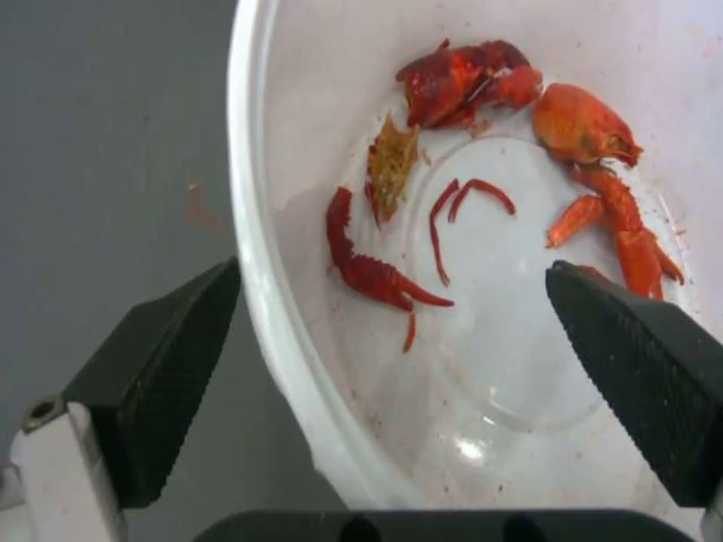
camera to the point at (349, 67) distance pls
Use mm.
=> Maybe 147 mm.
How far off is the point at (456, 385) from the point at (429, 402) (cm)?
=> Just about 1.3 cm.
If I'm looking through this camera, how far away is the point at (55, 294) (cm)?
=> About 13.7 cm from the camera.
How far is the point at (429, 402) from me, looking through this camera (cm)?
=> Its depth is about 15.2 cm.
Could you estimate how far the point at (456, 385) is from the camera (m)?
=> It's about 0.156 m away.
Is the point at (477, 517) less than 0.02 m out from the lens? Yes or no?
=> No
